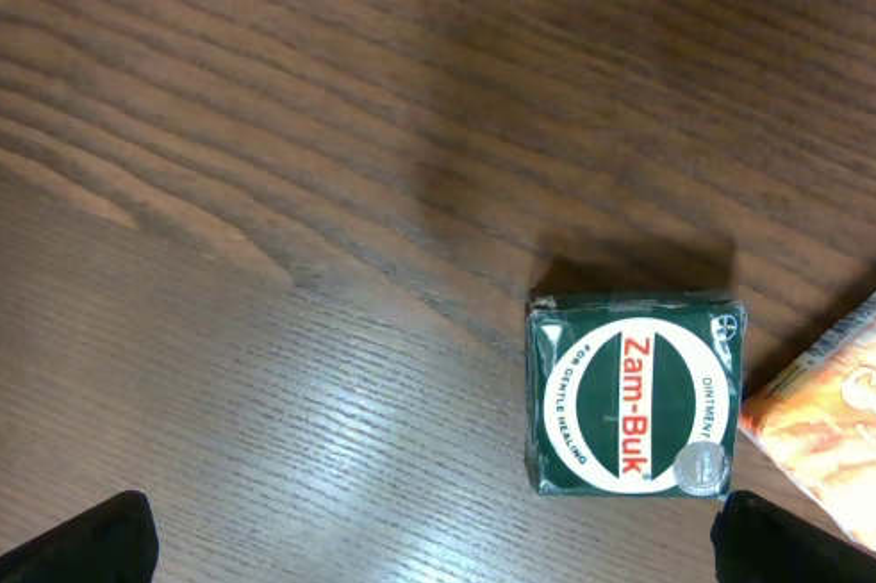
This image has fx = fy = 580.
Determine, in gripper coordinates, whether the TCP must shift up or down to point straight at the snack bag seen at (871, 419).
down
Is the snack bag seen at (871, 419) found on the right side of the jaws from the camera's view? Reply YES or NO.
YES
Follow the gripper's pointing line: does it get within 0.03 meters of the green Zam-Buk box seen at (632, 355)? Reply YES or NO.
NO
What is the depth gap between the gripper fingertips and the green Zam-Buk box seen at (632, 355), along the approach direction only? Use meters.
0.080 meters
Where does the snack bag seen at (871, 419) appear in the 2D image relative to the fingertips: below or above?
above
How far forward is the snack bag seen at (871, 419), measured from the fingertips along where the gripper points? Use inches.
2.6 inches
